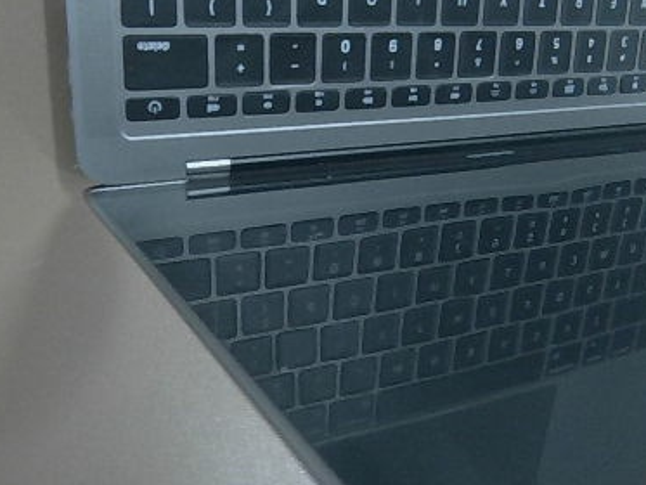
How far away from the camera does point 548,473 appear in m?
0.118

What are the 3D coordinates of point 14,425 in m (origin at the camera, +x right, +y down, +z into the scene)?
(-0.100, 0.059, 0.260)

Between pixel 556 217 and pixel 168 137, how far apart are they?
120mm

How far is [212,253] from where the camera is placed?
7.74 inches

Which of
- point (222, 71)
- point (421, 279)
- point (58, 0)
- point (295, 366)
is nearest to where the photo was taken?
point (295, 366)

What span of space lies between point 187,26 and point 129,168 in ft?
0.154

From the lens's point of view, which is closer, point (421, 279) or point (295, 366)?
point (295, 366)

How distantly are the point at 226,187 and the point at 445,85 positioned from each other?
9.5 centimetres

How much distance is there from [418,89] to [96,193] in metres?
0.120

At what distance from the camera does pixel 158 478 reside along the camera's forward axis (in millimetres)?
291

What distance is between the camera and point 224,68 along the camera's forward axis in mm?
253

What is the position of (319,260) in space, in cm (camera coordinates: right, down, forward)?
(-0.1, 0.4, 19.3)

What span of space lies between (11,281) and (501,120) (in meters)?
0.187

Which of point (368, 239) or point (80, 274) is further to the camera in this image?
point (80, 274)

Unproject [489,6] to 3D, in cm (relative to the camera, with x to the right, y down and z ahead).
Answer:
(6.1, -8.6, 29.5)

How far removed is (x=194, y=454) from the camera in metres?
0.295

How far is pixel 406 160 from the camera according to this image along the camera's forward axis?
0.963 ft

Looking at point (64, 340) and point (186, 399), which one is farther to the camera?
point (186, 399)

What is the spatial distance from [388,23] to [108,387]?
0.157 metres

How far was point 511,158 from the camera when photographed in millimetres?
306

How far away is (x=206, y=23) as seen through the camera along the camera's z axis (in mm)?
247

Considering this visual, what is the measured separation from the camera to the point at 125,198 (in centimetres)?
23.9

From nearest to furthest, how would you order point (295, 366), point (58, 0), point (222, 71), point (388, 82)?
point (295, 366), point (58, 0), point (222, 71), point (388, 82)
